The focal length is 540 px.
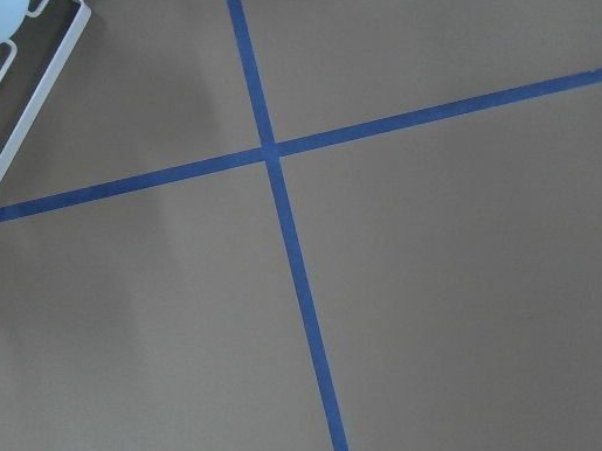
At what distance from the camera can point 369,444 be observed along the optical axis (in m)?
0.37

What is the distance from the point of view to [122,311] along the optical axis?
0.38 m

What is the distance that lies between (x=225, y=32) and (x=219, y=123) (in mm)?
64

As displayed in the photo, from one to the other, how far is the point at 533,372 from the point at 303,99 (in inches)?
9.75

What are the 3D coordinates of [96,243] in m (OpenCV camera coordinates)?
(-0.141, 0.013, 0.376)

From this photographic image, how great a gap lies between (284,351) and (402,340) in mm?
82

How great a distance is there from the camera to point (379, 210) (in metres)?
0.38

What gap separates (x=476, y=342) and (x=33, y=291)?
308 mm

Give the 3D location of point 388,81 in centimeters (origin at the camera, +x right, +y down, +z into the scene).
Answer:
(6.1, -10.1, 38.0)

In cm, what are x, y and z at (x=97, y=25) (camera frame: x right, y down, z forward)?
(-14.1, -14.0, 38.0)

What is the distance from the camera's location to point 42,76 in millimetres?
378

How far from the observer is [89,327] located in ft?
1.23

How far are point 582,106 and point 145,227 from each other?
0.32 meters

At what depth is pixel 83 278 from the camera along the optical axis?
376 mm

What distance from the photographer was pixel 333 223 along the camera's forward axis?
0.38 m

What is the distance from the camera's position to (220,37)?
380 millimetres

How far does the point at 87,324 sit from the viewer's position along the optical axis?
375 millimetres

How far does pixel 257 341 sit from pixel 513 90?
250mm
